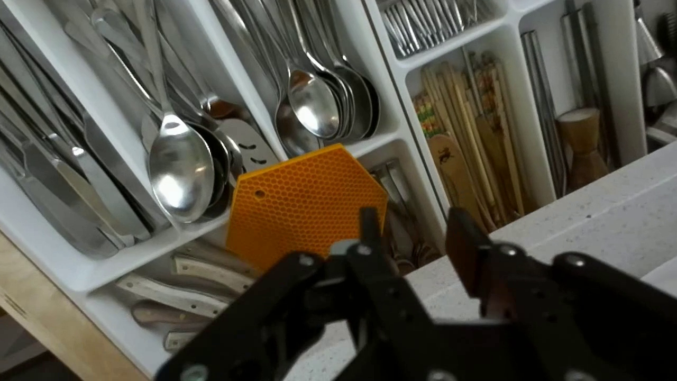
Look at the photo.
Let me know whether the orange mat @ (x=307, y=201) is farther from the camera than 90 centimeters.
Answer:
nope
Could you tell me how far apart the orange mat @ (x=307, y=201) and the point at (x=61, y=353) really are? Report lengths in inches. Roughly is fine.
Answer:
10 inches or so.
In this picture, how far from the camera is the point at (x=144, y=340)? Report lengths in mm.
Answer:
Roughly 430 millimeters from the viewpoint.
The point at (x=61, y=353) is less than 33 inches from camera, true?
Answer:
yep
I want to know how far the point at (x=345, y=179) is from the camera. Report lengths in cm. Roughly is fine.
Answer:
Around 38 centimeters.
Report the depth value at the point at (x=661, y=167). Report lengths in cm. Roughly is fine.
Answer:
33 centimeters or so.
